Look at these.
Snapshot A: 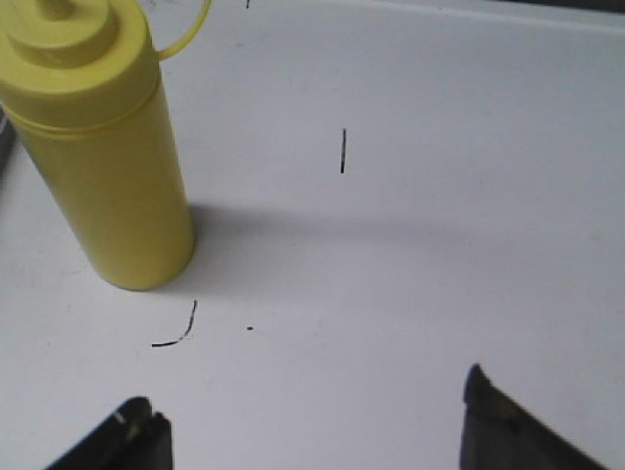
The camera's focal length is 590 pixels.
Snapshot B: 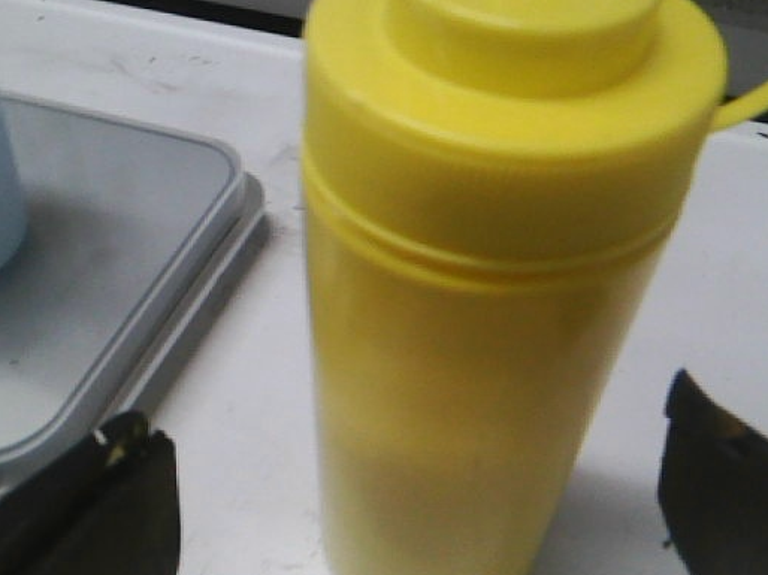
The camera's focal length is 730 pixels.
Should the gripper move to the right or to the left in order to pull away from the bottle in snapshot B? left
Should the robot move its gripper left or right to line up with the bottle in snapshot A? left
